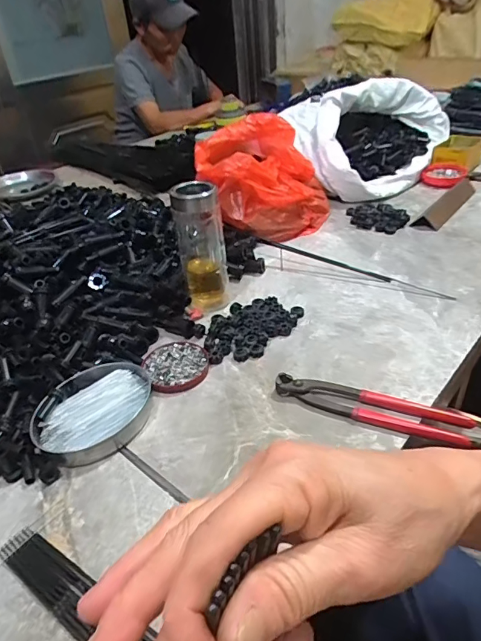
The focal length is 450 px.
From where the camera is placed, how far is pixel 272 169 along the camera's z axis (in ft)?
2.831

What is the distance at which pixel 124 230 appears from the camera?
0.774m

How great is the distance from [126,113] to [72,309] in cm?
130.1

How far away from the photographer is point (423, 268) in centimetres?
70.3

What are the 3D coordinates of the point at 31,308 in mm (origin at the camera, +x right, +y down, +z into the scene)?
(-268, -16, 584)

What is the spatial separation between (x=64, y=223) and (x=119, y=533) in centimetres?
63.2

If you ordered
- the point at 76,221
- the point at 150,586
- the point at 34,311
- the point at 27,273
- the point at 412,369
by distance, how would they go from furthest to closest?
1. the point at 76,221
2. the point at 27,273
3. the point at 34,311
4. the point at 412,369
5. the point at 150,586

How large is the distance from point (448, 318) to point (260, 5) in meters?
2.524

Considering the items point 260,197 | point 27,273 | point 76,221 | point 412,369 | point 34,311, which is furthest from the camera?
point 76,221

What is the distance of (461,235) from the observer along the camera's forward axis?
0.781 m

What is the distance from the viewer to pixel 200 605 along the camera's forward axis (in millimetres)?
144

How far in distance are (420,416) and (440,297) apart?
0.773ft

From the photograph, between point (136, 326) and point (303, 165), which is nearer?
point (136, 326)

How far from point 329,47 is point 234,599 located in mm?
2756

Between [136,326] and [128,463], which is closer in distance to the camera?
[128,463]

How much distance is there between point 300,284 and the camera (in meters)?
0.704

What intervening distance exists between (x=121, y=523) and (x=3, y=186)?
1027 millimetres

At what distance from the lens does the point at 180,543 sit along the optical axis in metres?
0.172

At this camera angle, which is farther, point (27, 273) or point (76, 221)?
point (76, 221)

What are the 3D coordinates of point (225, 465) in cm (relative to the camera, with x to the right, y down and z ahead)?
(-1.5, 14.4, 45.0)

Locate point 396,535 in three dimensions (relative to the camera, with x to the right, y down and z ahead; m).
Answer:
(0.057, 0.079, 0.167)

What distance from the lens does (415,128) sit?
1.019 m

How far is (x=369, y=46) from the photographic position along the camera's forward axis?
6.596 ft
